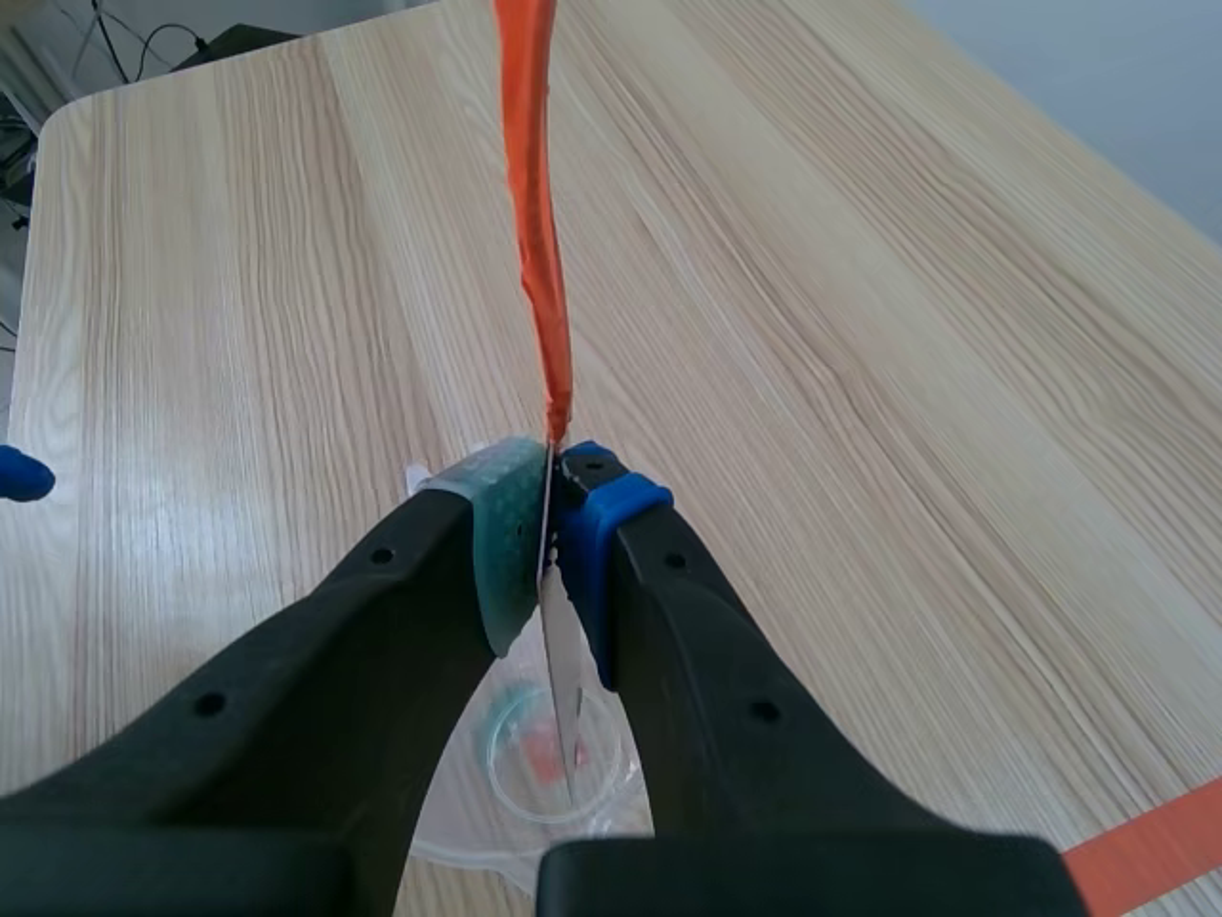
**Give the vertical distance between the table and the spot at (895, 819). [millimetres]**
223mm.

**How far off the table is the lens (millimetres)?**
285mm.

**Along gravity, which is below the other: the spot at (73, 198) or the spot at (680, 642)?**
The spot at (73, 198).

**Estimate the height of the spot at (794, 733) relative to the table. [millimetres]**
219mm.

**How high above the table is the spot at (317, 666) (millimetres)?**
218mm.

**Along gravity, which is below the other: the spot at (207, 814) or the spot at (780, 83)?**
The spot at (780, 83).

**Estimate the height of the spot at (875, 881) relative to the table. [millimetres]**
234mm.

